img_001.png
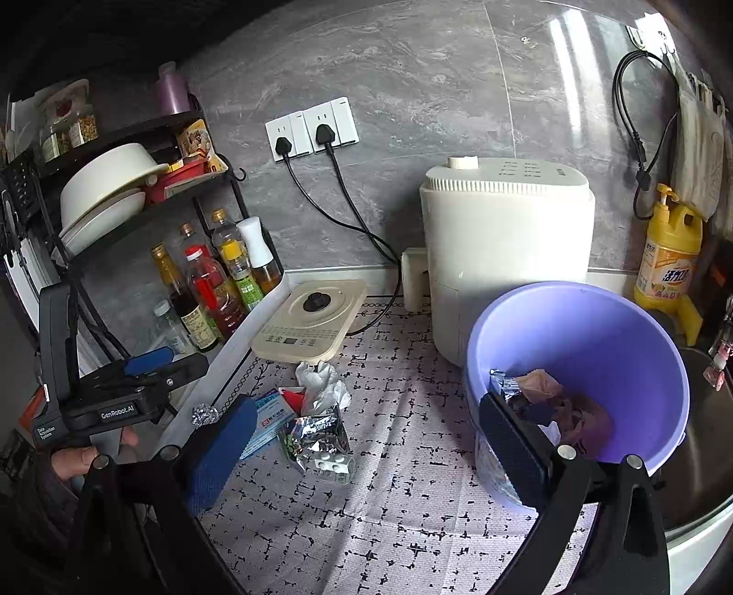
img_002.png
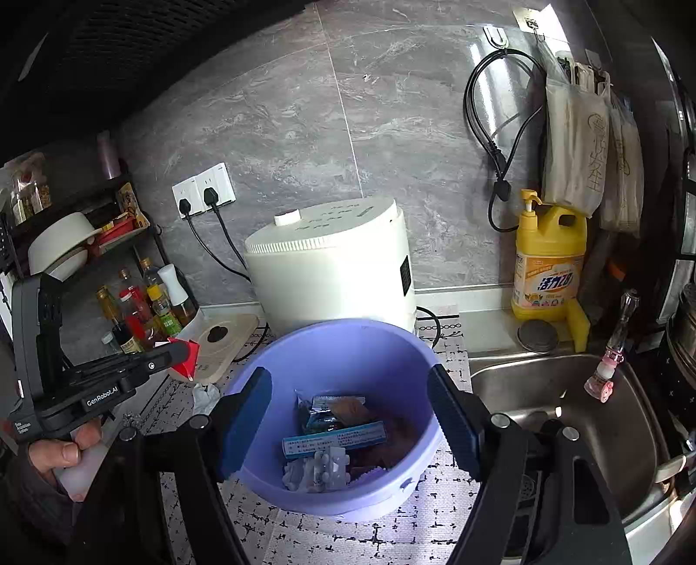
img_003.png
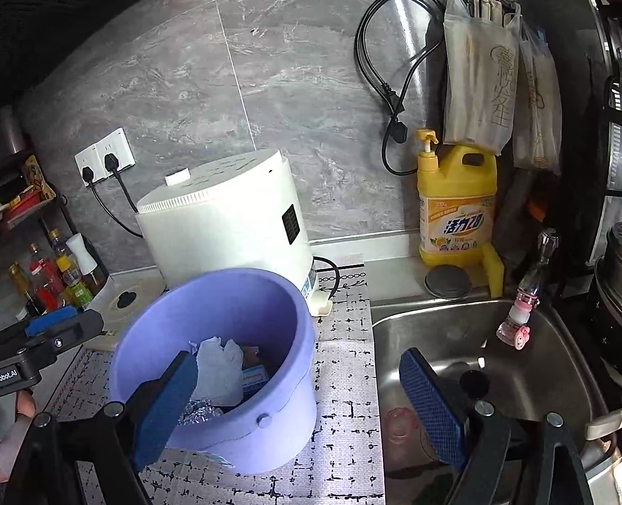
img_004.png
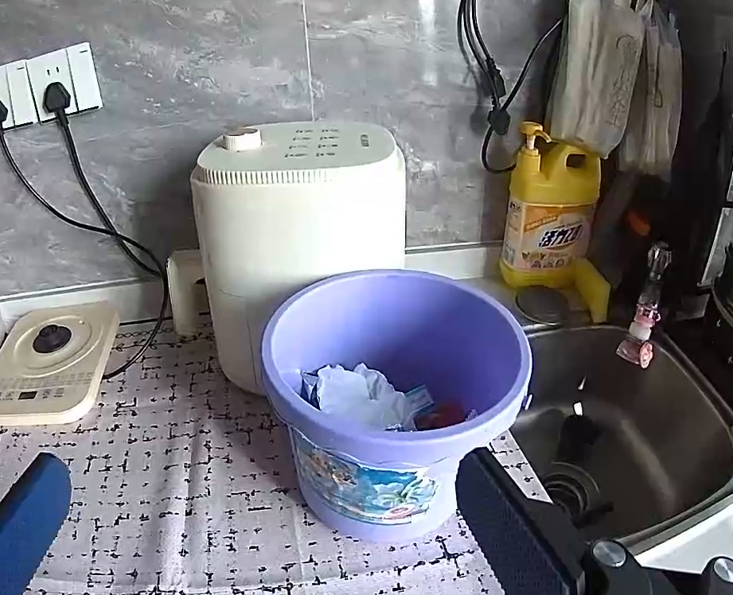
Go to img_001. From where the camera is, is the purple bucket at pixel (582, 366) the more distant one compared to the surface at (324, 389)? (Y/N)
N.
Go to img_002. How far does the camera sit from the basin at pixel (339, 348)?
The camera depth at the basin at pixel (339, 348) is 28.8 centimetres.
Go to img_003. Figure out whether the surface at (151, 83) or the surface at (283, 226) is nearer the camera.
Looking at the surface at (283, 226) and the surface at (151, 83), the camera sits closer to the surface at (283, 226).
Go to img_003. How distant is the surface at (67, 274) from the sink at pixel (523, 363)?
Measured point to point, the sink at pixel (523, 363) and the surface at (67, 274) are 100.3 centimetres apart.
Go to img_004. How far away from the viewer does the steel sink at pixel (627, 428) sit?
The steel sink at pixel (627, 428) is at a depth of 65.6 centimetres.
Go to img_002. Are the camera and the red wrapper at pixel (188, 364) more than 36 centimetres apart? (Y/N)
N.
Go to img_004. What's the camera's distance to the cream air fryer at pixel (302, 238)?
The estimated depth of the cream air fryer at pixel (302, 238) from the camera is 41.1 centimetres.
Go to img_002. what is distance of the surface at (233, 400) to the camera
By my estimate, the surface at (233, 400) is 9.0 centimetres from the camera.
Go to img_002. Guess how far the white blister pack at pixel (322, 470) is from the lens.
The estimated depth of the white blister pack at pixel (322, 470) from the camera is 21.6 centimetres.
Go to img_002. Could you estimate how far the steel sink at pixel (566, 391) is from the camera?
By my estimate, the steel sink at pixel (566, 391) is 36.8 centimetres from the camera.
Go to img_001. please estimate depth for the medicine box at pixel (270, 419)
From the lens, the medicine box at pixel (270, 419) is about 34.3 centimetres away.
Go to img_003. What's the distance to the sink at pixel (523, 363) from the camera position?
The z-distance from the camera to the sink at pixel (523, 363) is 36.7 centimetres.
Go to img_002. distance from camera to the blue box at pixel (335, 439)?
From where the picture was taken, the blue box at pixel (335, 439) is about 23.7 centimetres away.
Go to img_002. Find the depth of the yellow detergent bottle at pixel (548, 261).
From where the picture was taken, the yellow detergent bottle at pixel (548, 261) is about 34.8 centimetres away.
